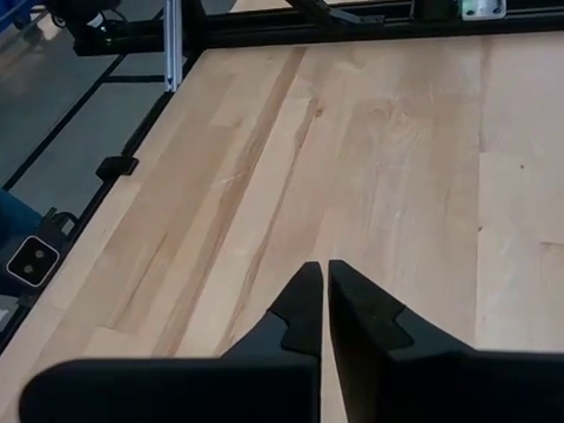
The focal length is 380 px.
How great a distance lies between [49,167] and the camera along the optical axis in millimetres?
1972

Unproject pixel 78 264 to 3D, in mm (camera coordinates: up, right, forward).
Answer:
(-59, -224, 415)

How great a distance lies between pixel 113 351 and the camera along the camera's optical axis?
0.34m

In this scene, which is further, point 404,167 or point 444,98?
point 444,98

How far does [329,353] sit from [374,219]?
28.2 cm

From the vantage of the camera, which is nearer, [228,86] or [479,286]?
[479,286]

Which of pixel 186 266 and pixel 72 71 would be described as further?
pixel 72 71

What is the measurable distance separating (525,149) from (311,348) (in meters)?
0.40

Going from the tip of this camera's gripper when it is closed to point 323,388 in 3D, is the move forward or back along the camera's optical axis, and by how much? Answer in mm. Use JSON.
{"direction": "forward", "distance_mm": 176}

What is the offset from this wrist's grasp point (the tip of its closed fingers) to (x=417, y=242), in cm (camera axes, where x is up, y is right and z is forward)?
(-0.9, 11.0, 22.9)

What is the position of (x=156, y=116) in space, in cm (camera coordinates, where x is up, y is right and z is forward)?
(13.7, -18.1, 55.0)

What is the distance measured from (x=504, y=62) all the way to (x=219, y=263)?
0.41m

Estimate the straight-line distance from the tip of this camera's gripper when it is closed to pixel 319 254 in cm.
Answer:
24.7

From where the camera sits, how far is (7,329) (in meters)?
0.39

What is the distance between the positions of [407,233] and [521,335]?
118 mm

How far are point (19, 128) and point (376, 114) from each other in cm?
252.9

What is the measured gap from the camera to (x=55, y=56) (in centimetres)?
277.3

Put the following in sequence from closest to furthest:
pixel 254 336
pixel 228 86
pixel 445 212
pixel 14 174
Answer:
pixel 254 336
pixel 445 212
pixel 228 86
pixel 14 174

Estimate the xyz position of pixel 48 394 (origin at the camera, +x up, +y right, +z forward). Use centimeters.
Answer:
(-1.8, -2.2, 3.6)

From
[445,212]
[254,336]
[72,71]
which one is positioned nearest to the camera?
[254,336]

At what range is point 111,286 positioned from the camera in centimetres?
38.8

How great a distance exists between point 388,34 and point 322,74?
0.360 ft

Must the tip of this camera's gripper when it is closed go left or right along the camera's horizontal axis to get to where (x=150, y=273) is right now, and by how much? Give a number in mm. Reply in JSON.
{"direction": "left", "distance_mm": 144}

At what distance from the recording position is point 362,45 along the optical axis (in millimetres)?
538

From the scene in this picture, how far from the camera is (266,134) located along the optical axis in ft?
1.55

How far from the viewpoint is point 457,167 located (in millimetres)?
376

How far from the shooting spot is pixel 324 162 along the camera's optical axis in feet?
1.38
